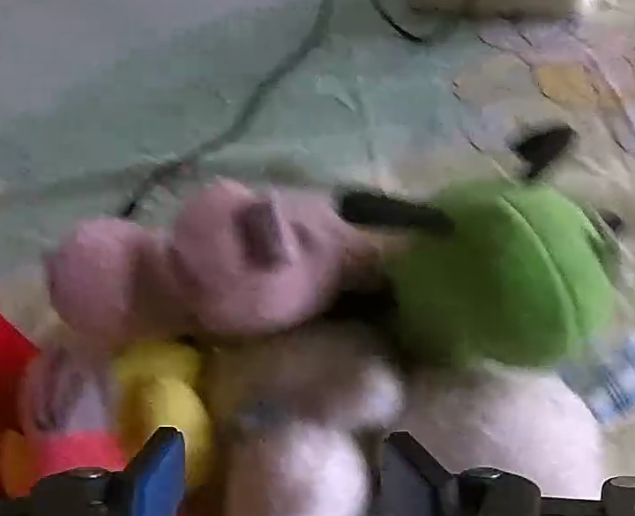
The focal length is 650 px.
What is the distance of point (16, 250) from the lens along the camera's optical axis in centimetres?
50.9

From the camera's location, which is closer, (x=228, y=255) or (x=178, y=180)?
(x=228, y=255)

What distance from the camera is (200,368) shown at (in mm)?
258

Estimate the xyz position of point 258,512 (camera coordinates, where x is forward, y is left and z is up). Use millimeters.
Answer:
(211, 19, -86)

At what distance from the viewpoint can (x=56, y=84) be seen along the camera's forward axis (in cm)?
68.6

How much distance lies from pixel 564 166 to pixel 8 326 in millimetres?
344

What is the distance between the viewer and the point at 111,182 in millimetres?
511

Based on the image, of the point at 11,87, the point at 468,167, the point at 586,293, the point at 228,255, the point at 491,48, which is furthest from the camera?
the point at 11,87

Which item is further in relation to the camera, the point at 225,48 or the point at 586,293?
the point at 225,48

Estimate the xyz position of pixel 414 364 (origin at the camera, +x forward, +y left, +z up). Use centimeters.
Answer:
(23.4, -3.5, -3.8)

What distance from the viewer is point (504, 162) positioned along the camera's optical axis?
14.03 inches

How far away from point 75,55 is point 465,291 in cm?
59.4

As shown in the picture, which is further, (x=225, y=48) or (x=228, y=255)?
(x=225, y=48)

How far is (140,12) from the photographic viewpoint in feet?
2.087

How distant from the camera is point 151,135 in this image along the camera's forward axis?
0.537 m

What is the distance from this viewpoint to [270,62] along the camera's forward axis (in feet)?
1.758

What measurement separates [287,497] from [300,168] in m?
0.256

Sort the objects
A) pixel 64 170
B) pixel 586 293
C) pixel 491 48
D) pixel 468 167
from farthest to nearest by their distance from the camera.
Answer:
pixel 64 170 → pixel 491 48 → pixel 468 167 → pixel 586 293

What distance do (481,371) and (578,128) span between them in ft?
0.637

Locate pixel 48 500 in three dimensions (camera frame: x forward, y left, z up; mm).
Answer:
(81, 37, -33)

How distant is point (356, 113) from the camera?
1.442ft

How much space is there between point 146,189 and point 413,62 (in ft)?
0.714

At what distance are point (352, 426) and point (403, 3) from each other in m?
0.382
